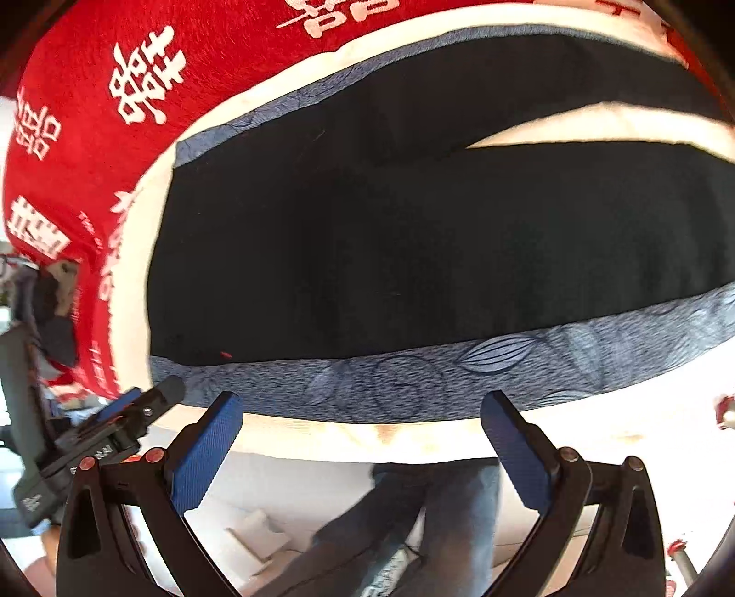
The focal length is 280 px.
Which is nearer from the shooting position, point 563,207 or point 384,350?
point 563,207

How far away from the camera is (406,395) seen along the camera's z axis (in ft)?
0.59

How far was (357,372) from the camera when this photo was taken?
0.644 feet

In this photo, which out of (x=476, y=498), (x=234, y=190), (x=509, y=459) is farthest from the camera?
(x=476, y=498)

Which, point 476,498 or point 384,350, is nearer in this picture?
point 384,350

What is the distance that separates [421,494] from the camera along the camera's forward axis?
466mm

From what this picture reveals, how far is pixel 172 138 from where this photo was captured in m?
0.38

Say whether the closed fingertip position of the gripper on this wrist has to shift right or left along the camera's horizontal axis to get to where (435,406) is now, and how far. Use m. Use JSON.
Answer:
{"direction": "right", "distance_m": 0.047}

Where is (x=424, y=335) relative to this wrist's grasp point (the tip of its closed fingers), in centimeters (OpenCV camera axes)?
(3.8, -2.2, 4.2)

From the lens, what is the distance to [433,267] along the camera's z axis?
16.3 centimetres

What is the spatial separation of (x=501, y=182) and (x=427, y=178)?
0.05 m

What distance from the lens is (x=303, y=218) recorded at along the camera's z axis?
8.55 inches

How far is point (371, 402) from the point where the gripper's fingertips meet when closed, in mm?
67

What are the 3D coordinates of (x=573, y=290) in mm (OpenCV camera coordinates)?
(121, -13, 127)

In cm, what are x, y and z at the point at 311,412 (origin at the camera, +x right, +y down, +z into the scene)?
(-3.8, 7.7, 20.9)

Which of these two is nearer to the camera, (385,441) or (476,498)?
(385,441)

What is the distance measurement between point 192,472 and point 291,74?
46.7 centimetres

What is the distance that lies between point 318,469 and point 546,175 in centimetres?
84.4

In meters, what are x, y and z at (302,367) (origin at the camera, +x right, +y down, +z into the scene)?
(-0.044, 0.042, 0.213)

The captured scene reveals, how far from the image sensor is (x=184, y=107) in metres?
0.32

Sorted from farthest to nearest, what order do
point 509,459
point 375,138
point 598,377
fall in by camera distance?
point 375,138 > point 598,377 > point 509,459

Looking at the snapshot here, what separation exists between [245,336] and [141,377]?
0.28 m

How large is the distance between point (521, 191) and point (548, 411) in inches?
5.68

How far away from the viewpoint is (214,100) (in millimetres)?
330

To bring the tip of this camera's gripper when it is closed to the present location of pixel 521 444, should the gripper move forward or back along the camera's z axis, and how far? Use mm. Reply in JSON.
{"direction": "back", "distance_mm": 56}

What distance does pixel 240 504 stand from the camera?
85.9cm

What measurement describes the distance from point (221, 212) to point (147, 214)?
0.927 feet
